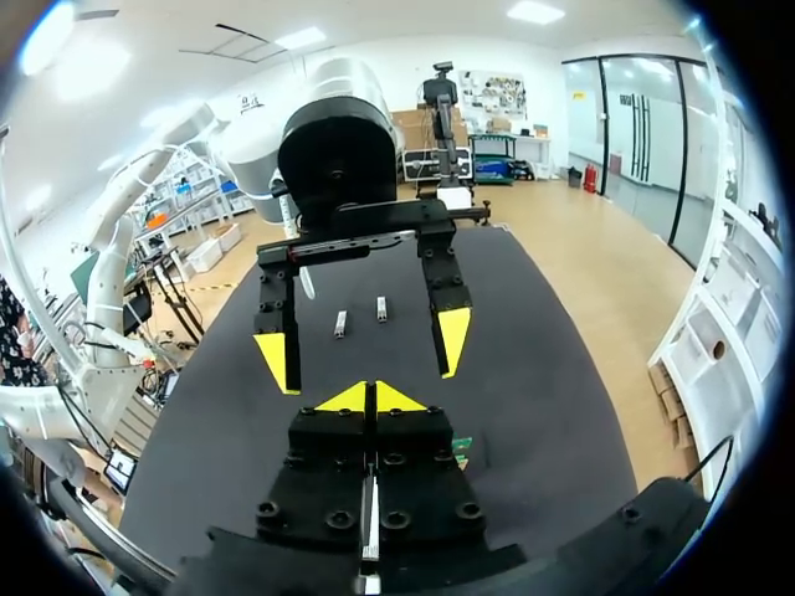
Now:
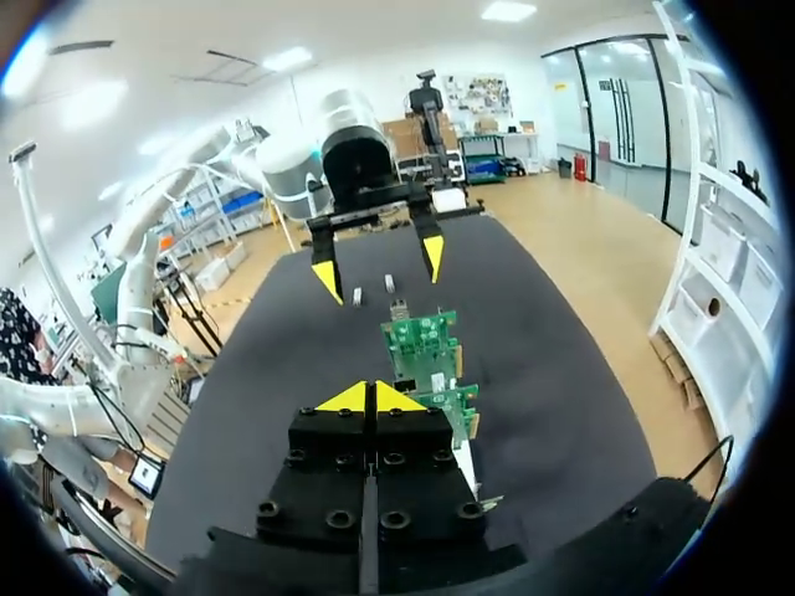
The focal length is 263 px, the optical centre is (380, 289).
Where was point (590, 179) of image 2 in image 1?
[600, 192]
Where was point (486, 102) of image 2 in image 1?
[501, 101]
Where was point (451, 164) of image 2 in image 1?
[460, 161]
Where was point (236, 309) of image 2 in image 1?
[224, 294]
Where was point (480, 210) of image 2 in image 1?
[486, 213]
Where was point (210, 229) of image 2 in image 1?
[208, 207]
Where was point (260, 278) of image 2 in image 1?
[251, 263]
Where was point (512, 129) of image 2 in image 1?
[525, 132]
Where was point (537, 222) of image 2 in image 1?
[543, 231]
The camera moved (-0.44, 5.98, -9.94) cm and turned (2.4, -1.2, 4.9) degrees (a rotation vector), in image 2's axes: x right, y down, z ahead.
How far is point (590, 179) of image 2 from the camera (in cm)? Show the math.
In image 1: (600, 192)
Lens distortion: too large to triangulate
Depth by eye ≈ 289.3 cm
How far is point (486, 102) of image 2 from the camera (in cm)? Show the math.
In image 1: (501, 101)
Lens distortion: too large to triangulate
Depth by eye ≈ 306.0 cm
